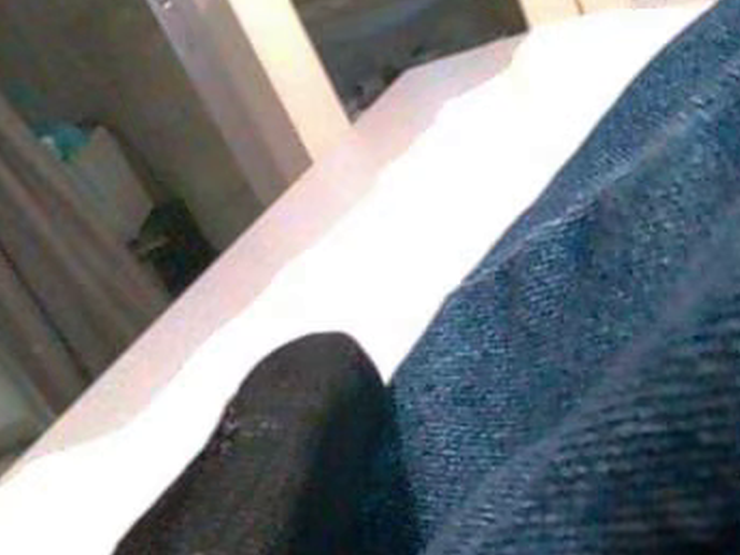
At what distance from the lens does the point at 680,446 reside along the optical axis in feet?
0.185

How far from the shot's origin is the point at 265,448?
7.8 centimetres

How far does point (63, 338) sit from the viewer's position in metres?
1.355

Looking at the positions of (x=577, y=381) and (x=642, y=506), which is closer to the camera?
(x=642, y=506)

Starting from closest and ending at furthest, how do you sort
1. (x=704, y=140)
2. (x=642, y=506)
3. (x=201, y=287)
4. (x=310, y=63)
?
1. (x=642, y=506)
2. (x=704, y=140)
3. (x=201, y=287)
4. (x=310, y=63)

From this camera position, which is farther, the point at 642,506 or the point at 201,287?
the point at 201,287

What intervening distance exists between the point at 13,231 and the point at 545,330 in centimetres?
130.6

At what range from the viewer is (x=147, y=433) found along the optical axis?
435 millimetres

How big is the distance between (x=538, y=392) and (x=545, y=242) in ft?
0.062

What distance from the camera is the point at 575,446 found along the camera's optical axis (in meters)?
0.061

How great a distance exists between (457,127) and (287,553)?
0.601 m

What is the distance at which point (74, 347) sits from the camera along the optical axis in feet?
4.462

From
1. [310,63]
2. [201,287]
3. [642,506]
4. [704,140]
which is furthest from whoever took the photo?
[310,63]

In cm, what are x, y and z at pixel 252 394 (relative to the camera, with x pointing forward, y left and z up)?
(9.1, 1.2, -1.2)

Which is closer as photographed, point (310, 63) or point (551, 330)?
point (551, 330)

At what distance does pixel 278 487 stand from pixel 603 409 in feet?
0.090

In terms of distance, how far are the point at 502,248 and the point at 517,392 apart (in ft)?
0.095

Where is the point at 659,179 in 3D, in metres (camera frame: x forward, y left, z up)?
(0.087, -0.030, 0.010)

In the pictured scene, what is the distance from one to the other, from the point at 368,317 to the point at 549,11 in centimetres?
69.5

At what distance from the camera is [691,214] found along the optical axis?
0.266ft

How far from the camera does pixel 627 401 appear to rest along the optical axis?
0.196ft

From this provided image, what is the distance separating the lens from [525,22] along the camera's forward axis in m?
1.030

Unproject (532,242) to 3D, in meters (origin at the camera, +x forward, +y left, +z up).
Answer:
(0.103, -0.020, 0.004)
